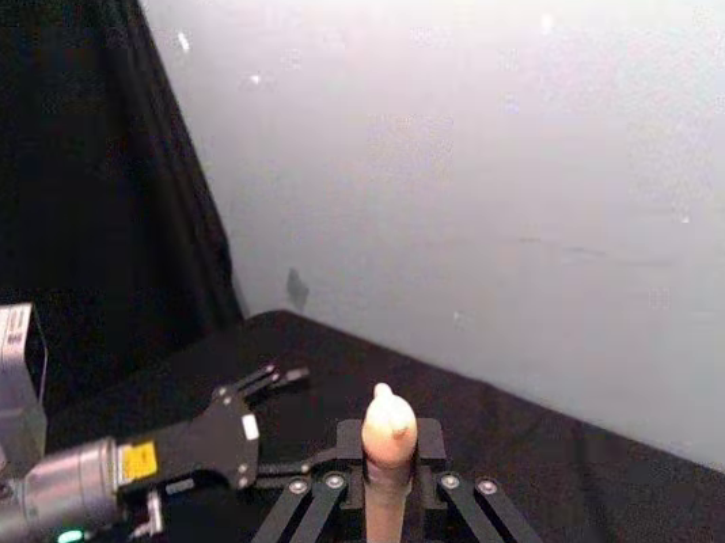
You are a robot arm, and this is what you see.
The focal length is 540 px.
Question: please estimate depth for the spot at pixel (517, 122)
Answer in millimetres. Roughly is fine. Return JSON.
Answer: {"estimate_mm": 448}

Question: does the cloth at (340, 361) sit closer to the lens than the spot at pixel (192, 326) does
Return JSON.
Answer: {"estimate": true}

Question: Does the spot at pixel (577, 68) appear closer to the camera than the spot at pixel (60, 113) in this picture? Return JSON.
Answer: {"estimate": true}

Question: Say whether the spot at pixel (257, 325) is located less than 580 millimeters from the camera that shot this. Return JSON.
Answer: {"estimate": false}

